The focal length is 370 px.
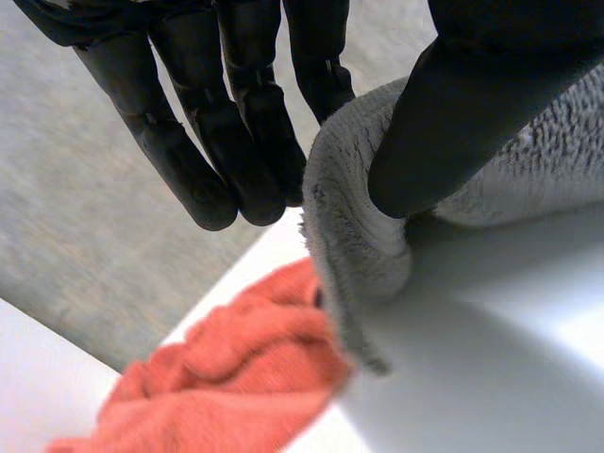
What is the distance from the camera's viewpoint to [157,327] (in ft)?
1.855

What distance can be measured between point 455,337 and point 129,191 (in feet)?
1.567

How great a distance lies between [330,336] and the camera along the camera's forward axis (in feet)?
0.770

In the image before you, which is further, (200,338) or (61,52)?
(61,52)

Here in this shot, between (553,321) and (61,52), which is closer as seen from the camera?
(553,321)

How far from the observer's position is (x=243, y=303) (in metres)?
0.304

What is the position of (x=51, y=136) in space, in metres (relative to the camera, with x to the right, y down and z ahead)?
(-0.329, -0.122, 0.480)

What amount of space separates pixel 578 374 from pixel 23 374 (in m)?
0.519

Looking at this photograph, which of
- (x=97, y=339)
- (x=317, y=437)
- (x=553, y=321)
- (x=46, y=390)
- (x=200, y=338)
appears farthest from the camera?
(x=97, y=339)

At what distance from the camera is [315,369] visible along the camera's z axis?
228 millimetres

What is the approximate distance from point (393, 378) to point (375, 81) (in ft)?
1.681

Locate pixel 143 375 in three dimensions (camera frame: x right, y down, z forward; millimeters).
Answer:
(-157, 144, 363)

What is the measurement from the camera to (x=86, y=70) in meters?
0.477

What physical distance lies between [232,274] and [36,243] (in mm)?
267

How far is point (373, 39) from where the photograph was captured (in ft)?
1.887

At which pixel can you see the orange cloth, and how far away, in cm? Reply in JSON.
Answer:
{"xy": [227, 378], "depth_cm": 28.5}

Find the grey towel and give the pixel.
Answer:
(359, 237)

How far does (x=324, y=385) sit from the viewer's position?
8.51 inches

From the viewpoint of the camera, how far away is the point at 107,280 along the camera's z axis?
1.750 feet
